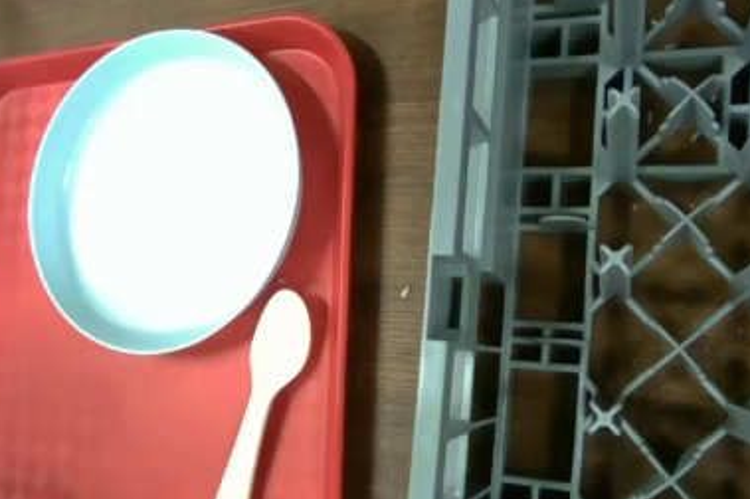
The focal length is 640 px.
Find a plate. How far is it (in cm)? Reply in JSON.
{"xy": [169, 189], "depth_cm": 38.2}
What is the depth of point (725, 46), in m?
0.276
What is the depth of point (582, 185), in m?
0.298
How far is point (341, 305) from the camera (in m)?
0.332
